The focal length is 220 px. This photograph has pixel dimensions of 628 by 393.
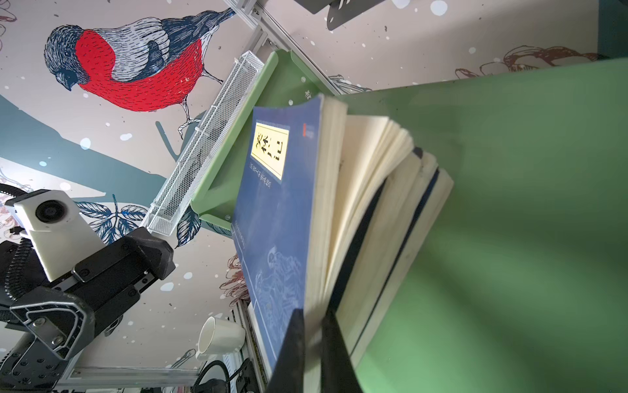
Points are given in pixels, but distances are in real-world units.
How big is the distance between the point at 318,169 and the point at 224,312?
87.1 centimetres

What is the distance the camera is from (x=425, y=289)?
11.4 cm

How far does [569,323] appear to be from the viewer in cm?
7.7

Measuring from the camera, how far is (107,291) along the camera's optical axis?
0.797 ft

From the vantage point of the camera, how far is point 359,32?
1.470 feet

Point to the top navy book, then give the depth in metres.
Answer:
(275, 221), 0.139 metres

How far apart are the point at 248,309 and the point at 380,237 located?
0.752m

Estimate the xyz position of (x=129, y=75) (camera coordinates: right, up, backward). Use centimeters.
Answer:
(-41.8, 24.9, -50.1)

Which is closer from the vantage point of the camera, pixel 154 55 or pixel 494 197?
pixel 494 197

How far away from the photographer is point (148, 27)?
49.2 cm

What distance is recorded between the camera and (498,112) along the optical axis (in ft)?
0.398

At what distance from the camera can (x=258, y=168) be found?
0.194 metres

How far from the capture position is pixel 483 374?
8.7 centimetres

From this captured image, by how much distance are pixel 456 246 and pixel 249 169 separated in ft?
0.601

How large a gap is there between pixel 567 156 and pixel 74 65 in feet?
2.444

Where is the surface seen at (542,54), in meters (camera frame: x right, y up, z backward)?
(0.306, 0.173, -0.294)

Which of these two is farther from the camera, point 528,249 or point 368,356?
point 368,356

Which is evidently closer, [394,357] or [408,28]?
[394,357]
